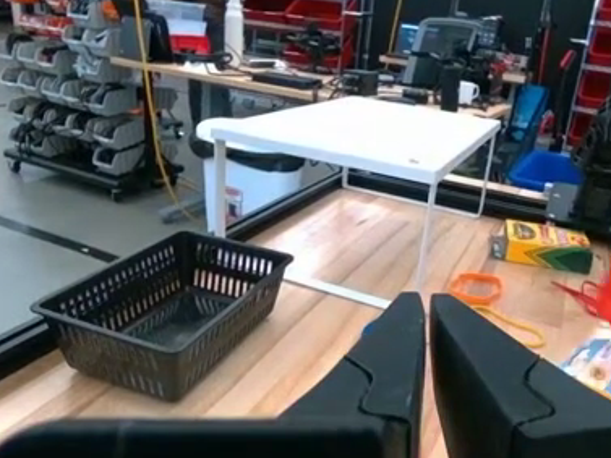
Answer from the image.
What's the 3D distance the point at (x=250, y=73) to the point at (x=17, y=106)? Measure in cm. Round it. 158 cm
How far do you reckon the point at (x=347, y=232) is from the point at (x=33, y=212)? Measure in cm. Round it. 251 cm
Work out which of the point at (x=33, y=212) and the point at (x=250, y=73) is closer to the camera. the point at (x=250, y=73)
